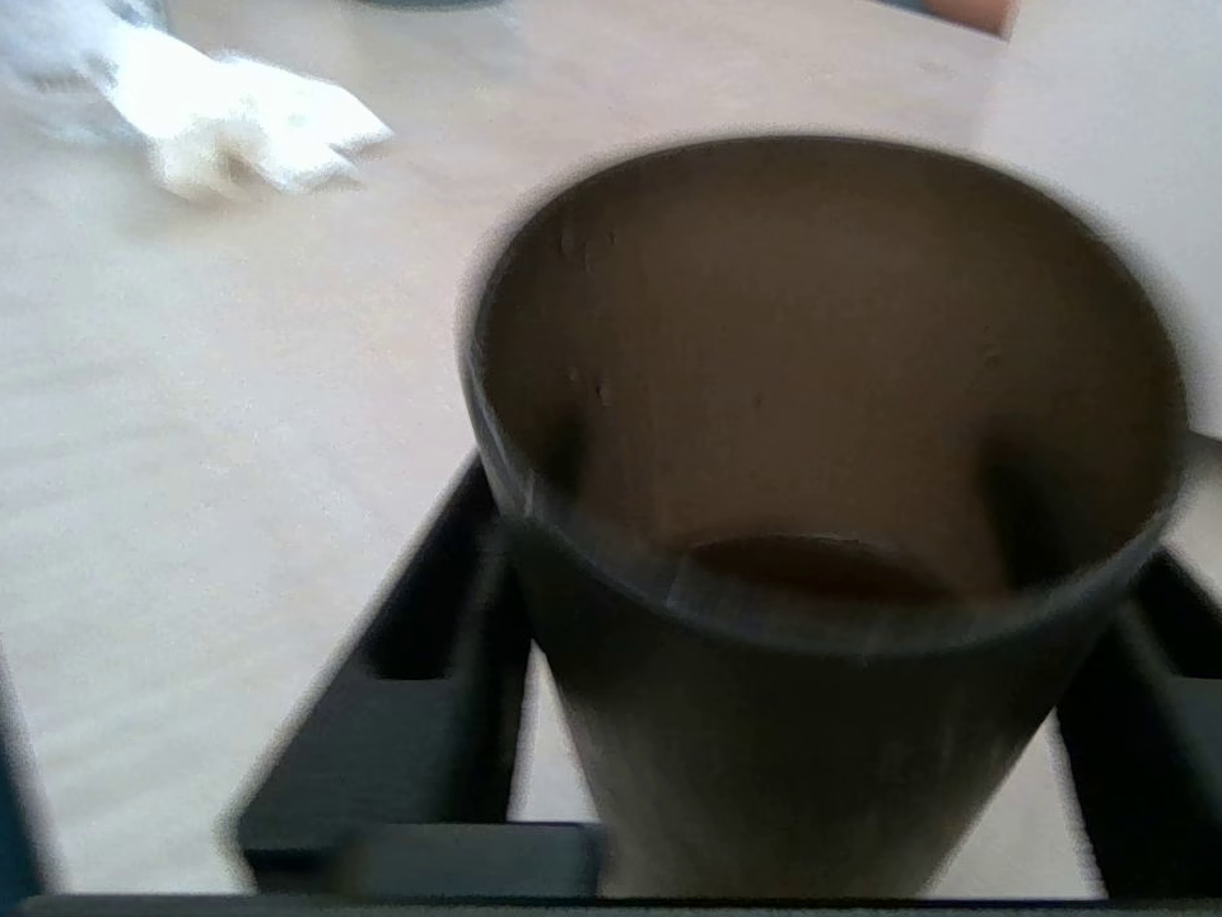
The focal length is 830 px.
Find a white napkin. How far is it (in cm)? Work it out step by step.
Pixel: (219, 112)
Endpoints: (100, 91), (356, 170)
Apparent span = sqrt((356 - 100)^2 + (170 - 91)^2) = 268 px
Physical span: about 11.9 cm
Depth = focal length * physical span / apparent span = 830 * 11.9 / 268 = 36.9 cm
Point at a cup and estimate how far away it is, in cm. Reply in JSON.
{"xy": [819, 361], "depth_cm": 14.6}
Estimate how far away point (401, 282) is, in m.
0.31
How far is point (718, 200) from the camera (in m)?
0.13
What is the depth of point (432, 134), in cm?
42.1
